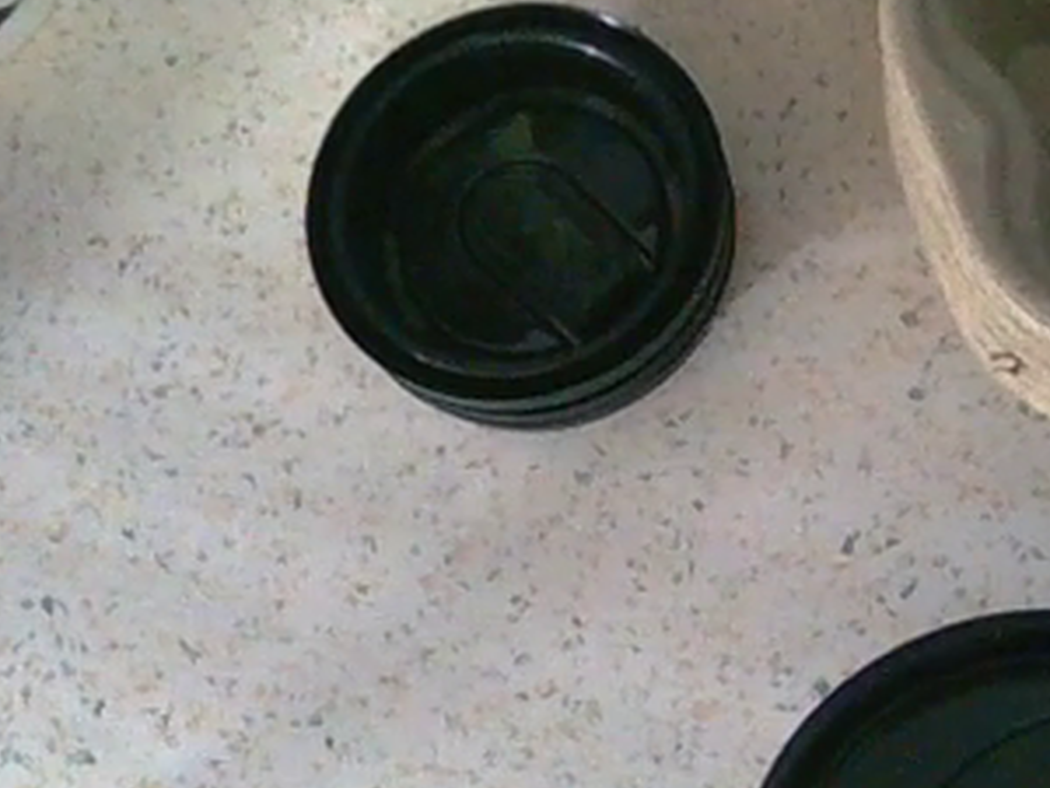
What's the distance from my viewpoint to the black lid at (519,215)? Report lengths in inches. 11.9
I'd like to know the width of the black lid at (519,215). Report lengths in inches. 3.6
